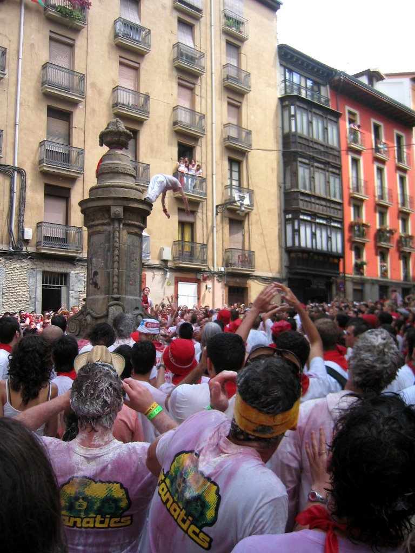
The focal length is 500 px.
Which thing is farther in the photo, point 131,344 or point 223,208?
point 223,208

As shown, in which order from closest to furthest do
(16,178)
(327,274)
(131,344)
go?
(131,344) → (16,178) → (327,274)

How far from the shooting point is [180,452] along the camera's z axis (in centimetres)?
192

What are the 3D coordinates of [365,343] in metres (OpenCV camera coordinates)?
(0.95, 0.40, 3.02)

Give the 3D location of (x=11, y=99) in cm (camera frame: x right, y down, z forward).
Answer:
(-764, -690, 1953)

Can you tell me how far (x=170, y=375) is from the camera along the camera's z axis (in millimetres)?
4934

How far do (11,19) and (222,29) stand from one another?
37.7ft

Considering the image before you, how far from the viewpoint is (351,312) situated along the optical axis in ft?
41.2

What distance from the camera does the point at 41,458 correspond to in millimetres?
1140

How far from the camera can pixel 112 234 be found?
9812 millimetres

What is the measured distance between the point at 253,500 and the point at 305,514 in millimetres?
177

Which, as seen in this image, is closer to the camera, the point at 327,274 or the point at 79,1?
the point at 79,1

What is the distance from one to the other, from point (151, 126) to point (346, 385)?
72.4 feet

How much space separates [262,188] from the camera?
93.0 feet

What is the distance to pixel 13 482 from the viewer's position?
106cm

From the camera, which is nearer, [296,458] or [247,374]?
[247,374]

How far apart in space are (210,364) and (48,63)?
20.1 metres

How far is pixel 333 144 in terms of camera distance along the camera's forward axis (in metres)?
32.0

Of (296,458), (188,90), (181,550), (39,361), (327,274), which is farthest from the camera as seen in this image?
(327,274)

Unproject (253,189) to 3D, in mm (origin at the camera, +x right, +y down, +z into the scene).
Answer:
(2556, -4828, 27781)

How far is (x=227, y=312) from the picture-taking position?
28.2 feet

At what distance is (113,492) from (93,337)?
3.04 metres

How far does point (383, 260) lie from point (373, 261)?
1.49 m
